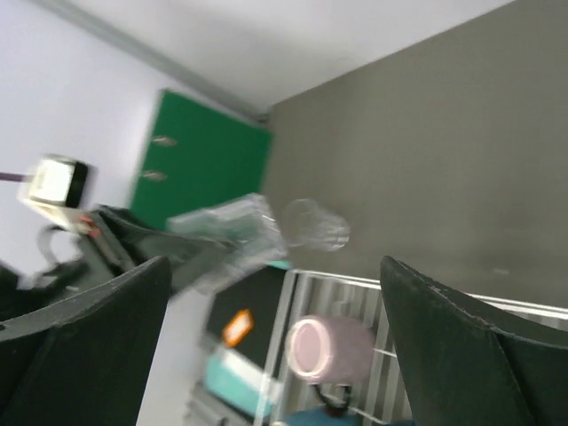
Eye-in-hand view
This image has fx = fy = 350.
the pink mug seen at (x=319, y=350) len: 11.7 cm
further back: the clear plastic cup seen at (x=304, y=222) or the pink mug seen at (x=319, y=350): The clear plastic cup
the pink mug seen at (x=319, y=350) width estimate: 8.0 cm
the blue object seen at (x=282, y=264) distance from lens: 71.7 cm
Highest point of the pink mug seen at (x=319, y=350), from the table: 12.9 cm
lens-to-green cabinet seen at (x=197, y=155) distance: 78.0 cm
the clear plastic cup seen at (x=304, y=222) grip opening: 8.5 cm
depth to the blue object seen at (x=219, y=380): 77.0 cm
